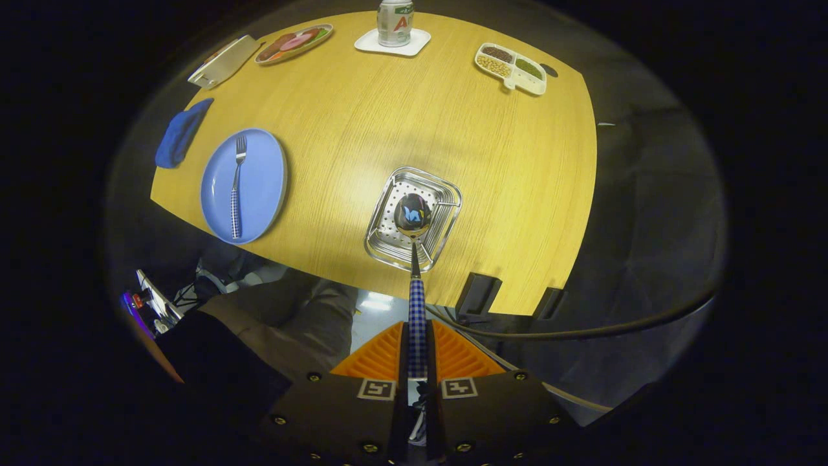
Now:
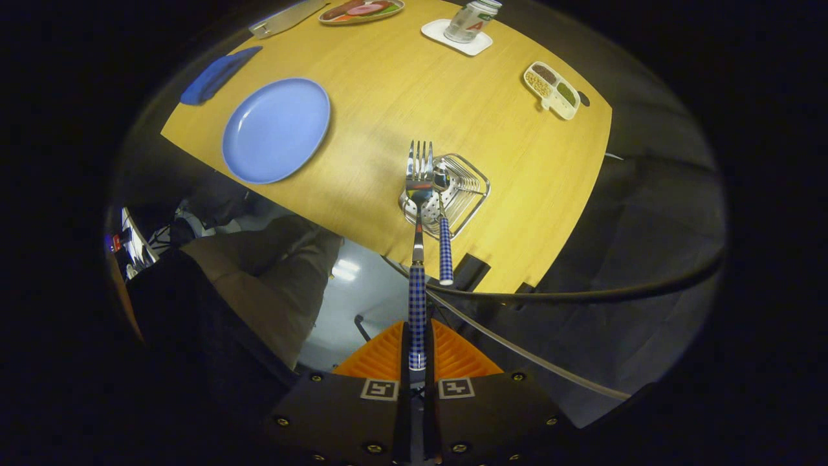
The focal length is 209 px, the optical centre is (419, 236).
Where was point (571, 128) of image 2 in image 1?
[548, 103]
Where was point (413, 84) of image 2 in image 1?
[359, 103]
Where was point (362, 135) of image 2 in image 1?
[323, 171]
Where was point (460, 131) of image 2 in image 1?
[424, 139]
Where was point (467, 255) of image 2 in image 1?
[471, 274]
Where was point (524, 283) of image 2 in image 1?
[548, 288]
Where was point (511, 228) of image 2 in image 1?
[519, 233]
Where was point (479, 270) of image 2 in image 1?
[490, 287]
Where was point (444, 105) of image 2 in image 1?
[397, 116]
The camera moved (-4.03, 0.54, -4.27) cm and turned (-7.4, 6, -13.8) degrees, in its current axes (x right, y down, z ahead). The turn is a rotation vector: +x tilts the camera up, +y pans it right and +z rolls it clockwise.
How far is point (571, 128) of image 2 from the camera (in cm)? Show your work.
Same point in image 1: (548, 103)
Lens distortion: too large to triangulate
Estimated depth ≈ 26.3 cm
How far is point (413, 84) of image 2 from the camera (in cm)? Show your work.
Same point in image 1: (359, 103)
Lens distortion: too large to triangulate
Estimated depth ≈ 23.4 cm
